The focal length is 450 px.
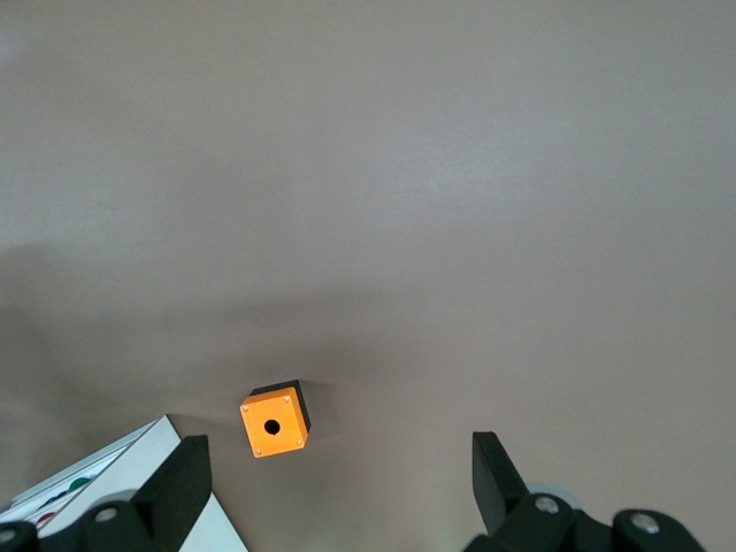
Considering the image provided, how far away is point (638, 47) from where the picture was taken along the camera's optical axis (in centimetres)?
57.9

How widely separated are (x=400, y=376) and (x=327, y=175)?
0.307m

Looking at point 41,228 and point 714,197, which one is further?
point 41,228

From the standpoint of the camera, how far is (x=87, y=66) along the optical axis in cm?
61.0

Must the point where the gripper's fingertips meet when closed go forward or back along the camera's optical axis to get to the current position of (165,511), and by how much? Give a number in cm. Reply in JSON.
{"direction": "back", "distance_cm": 4.6}

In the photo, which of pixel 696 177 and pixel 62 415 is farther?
pixel 62 415

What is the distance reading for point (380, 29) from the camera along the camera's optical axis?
588 millimetres

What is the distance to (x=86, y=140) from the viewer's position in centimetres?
62.4

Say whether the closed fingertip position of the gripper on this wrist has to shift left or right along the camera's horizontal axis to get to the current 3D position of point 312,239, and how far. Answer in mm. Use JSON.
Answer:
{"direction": "left", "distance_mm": 72}

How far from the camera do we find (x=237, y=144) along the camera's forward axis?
61.6 cm

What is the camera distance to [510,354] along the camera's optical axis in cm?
64.1

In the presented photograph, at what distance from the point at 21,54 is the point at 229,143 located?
0.311 m

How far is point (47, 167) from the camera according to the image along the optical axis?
63.1 centimetres

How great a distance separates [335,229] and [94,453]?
499 mm

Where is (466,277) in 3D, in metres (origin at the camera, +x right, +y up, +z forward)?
(0.135, 0.000, 0.629)

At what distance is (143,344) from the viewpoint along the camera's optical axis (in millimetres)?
660

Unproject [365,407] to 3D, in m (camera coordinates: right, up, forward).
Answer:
(-0.008, -0.193, 0.661)

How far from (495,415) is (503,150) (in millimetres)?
381

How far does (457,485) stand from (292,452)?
0.836 ft

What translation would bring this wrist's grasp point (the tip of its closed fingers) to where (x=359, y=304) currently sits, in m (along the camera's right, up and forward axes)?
(-0.006, 0.022, 0.476)

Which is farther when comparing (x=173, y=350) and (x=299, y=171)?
(x=173, y=350)

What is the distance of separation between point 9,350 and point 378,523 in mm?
623

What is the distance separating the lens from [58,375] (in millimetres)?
671

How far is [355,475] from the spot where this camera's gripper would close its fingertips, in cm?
56.7

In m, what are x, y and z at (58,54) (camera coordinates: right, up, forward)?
(-0.432, 0.309, 0.609)
